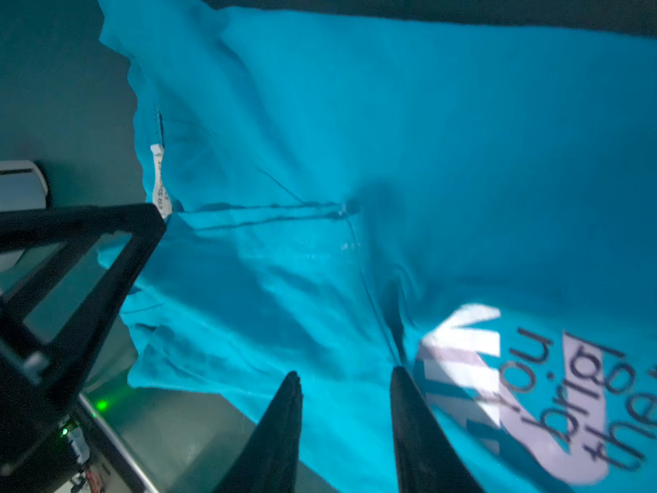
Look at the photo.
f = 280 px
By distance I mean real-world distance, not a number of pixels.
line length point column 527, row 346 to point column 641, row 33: 11 centimetres
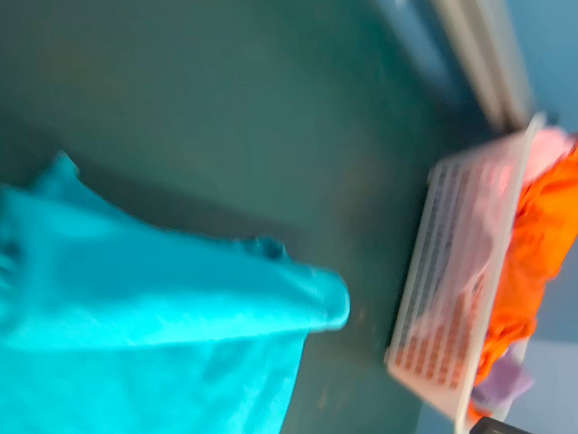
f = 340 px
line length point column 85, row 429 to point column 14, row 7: 20 centimetres
